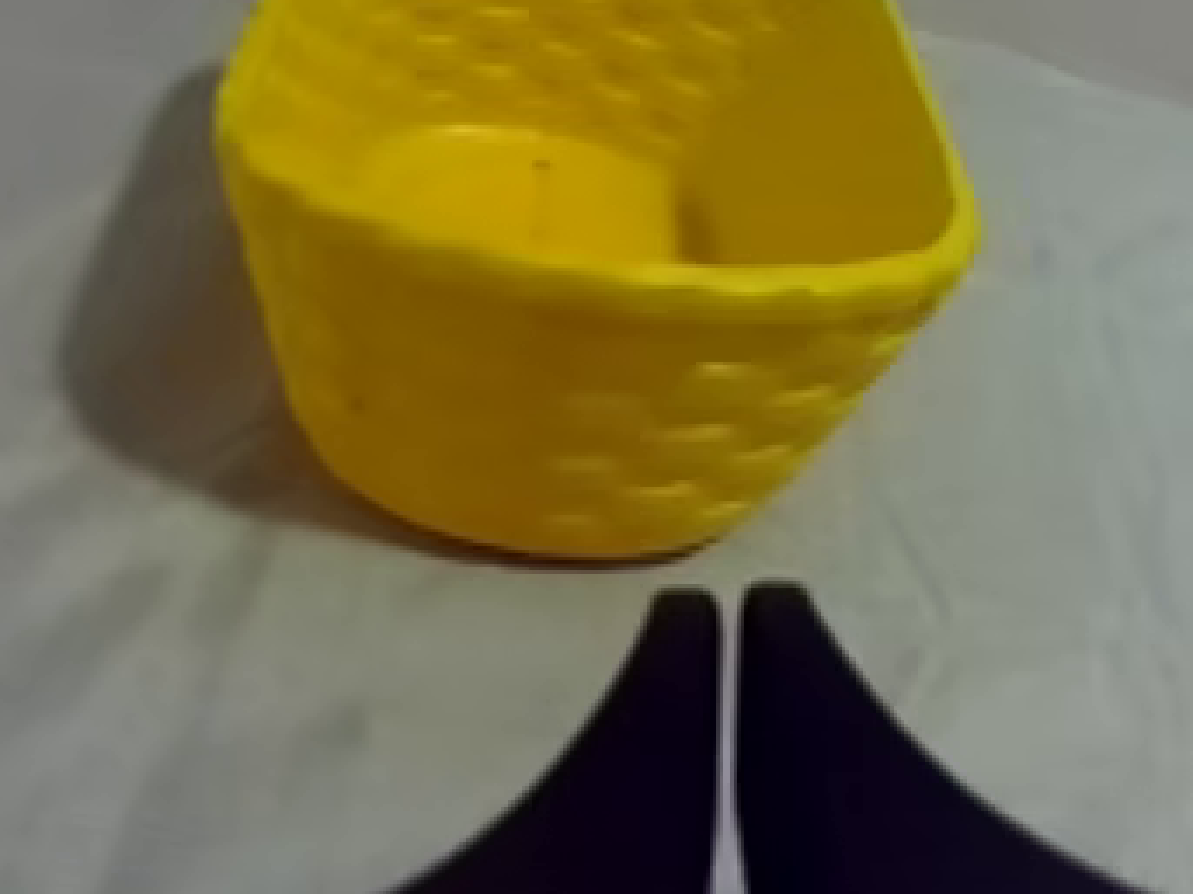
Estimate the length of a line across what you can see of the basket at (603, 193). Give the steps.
True size ≈ 17.3 cm
Edges: (222, 95), (915, 326)
Size in the image = √((915 − 222)² + (326 − 95)²) = 730 px
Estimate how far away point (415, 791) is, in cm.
29.9
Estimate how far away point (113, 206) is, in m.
0.426
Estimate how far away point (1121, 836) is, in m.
0.340
